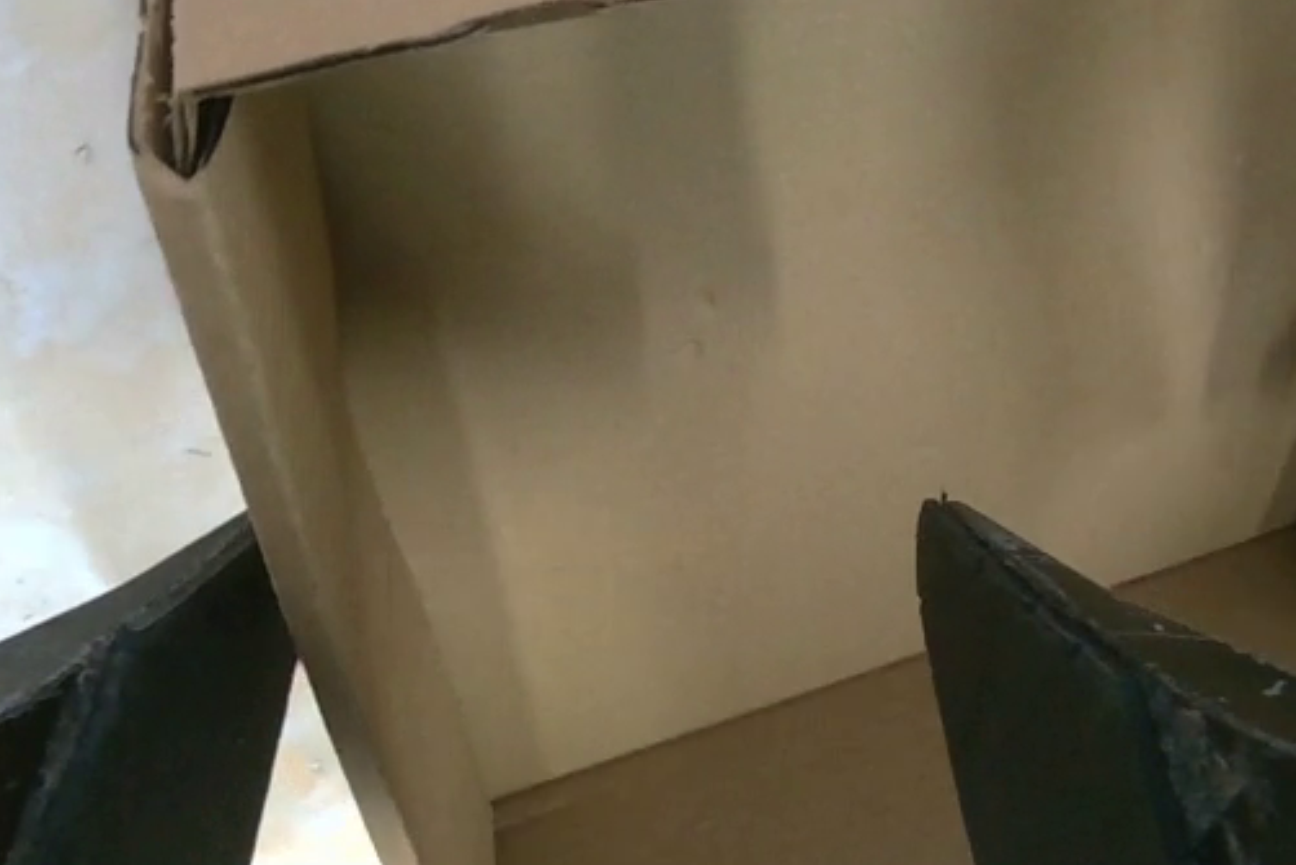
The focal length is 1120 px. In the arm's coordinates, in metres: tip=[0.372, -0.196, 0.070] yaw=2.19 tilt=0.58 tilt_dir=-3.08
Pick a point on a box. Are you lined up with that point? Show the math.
Box: at (765, 192)
Spot straight below the gripper: (527, 413)
Error right in the picture ≈ 0.038 m
Error up in the picture ≈ 0.037 m
Picture right, in the arm's axes = (cos(yaw), sin(yaw)) = (cos(2.19), sin(2.19)) = (-0.580, 0.814)
Picture up, in the arm's axes = (-sin(yaw), cos(yaw)) = (-0.814, -0.580)
Move = error right * picture right + error up * picture up = 0.038 * (-0.580, 0.814) + 0.037 * (-0.814, -0.580) = (-0.052, 0.009) m
Goal = tip + move = (0.372, -0.196) + (-0.052, 0.009) = (0.320, -0.187) m
Length of the move = sqrt((-0.052)^2 + 0.009^2) = 0.053 m
Lined up (within 0.02 m)? 0.053 >= 0.02, so no
